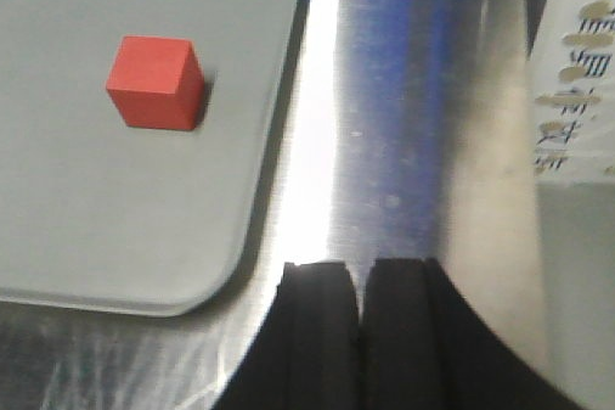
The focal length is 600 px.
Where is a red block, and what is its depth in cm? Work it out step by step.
Location: (156, 78)
Opposite edges: (109, 79), (203, 85)
Size in the image = √((203 - 109)² + (85 - 79)²) = 94 px
Actual size ≈ 4.9 cm
Depth = focal length · actual size / size in the image = 600 · 4.9 / 94 = 31.3 cm
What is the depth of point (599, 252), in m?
1.180
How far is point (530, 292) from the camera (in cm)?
28.4
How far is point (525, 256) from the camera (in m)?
0.294
